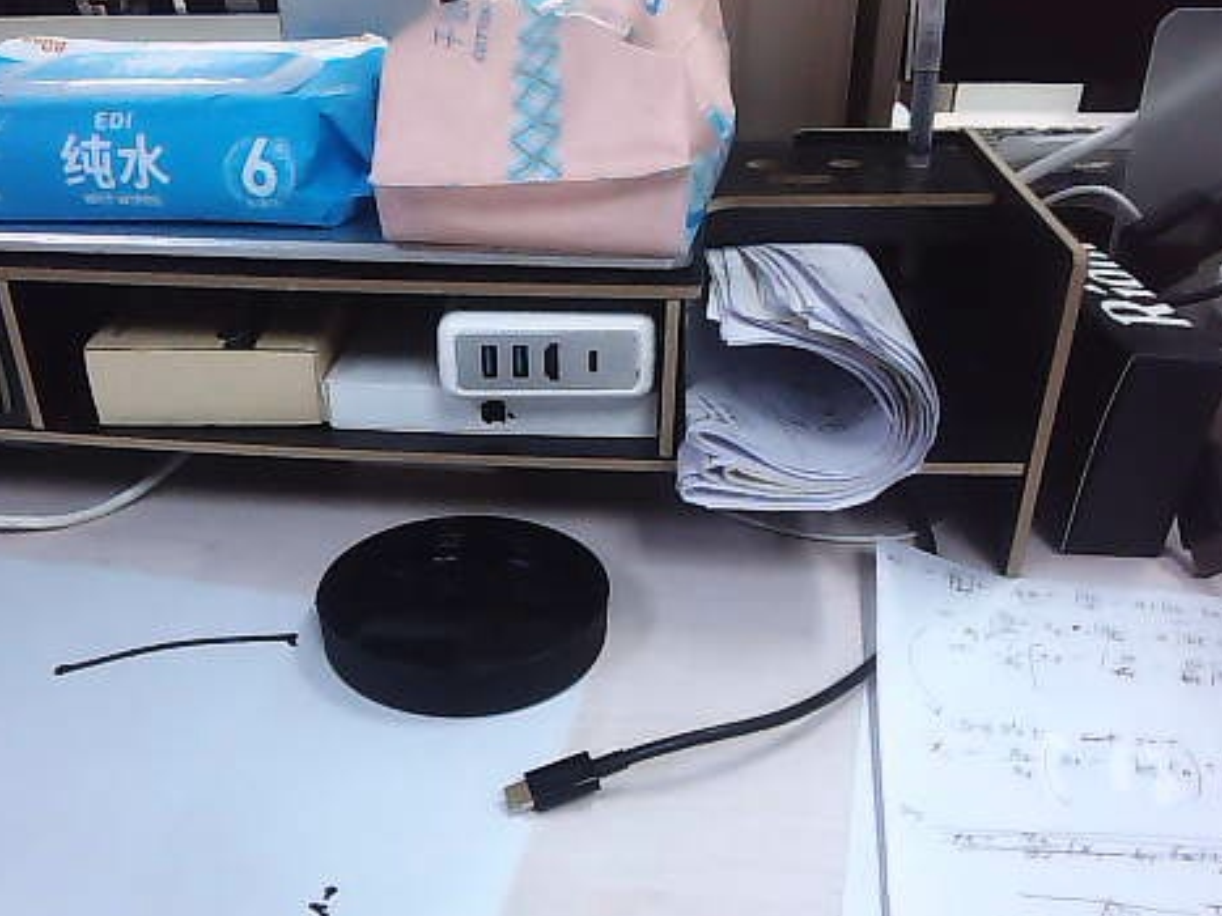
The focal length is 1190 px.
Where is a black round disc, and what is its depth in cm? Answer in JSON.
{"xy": [448, 616], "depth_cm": 39.8}
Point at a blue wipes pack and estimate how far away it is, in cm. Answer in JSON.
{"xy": [48, 126], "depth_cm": 42.0}
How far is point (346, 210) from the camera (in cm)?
42.2
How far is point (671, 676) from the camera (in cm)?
38.8
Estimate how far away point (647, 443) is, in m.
0.442
